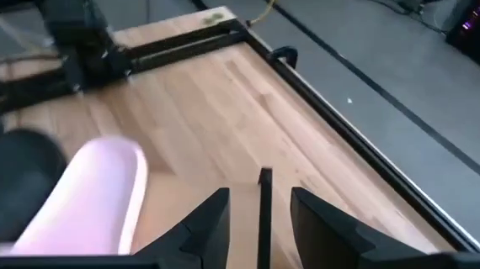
The thin black frame bar at <264, 206>: still ahead of the fingertips after they advance 0.3 metres in the direction they face?
A) Yes B) No
-> B
Which direction, up or down in its own view, must the hand go to point right at the thin black frame bar at <264, 206>?
A) up B) down
-> B
Which way must you shift to be aligned with the thin black frame bar at <264, 206>: left or right?
A) right B) left
-> A
